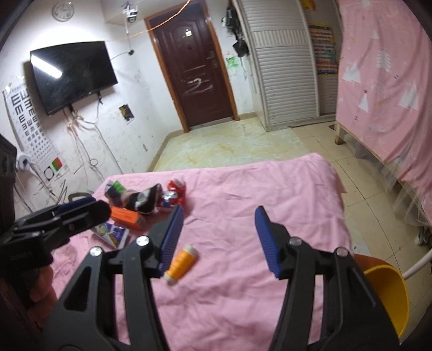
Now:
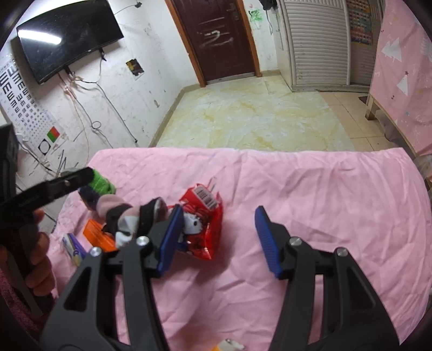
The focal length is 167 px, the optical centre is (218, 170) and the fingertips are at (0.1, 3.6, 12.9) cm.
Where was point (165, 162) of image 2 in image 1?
[158, 178]
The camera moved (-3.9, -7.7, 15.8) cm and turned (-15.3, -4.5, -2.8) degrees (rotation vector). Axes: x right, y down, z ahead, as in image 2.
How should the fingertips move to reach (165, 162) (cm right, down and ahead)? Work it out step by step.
Match in image 1: (158, 178)
Lens distortion: small
Without the rotation = (158, 178) rotated by (15.3, 4.5, 2.8) degrees = (172, 130)
Disparity in y = 130 − 162 = -32 px
Pixels from centre = 130 − 170 = -40 px
Depth = (focal length × move down − pixels from centre × move ahead) / disparity = (167 × (-7.7) − (-40) × 15.8) / (-32) = (-1285.9 − (-632)) / (-32) = -653.9 / (-32) = 20.4 cm
Right of the camera ≈ -6.8 cm
Down from the camera ≈ -1.0 cm
Offset = (right, down, depth) − fingertips = (-6.8, -1.0, 20.4) − (0.1, 3.6, 12.9) = (-6.9, -4.6, 7.5) cm
Between the fingers? no
